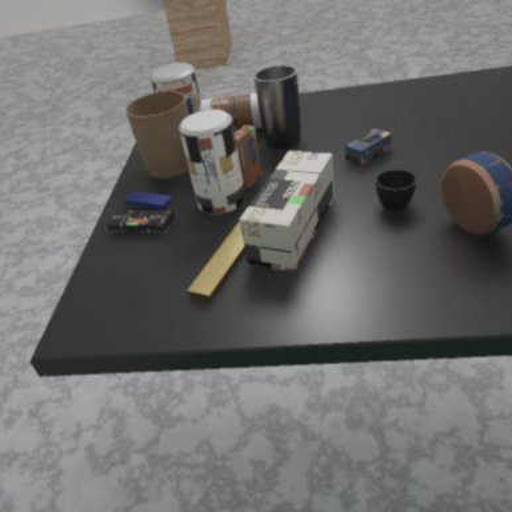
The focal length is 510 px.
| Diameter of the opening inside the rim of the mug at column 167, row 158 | 8.6cm |
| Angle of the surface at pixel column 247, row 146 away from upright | 0° |
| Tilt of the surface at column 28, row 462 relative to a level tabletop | 0° |
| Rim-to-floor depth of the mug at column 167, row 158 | 10.0cm |
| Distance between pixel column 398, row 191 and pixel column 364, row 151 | 13.1cm |
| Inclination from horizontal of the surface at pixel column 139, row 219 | 3° |
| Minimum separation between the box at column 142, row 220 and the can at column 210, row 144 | 3.5cm |
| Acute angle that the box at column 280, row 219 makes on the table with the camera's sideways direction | 67° |
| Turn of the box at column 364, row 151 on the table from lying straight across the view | 40° |
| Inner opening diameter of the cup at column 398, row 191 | 4.5cm |
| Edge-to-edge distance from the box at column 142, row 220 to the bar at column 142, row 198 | 1.9cm |
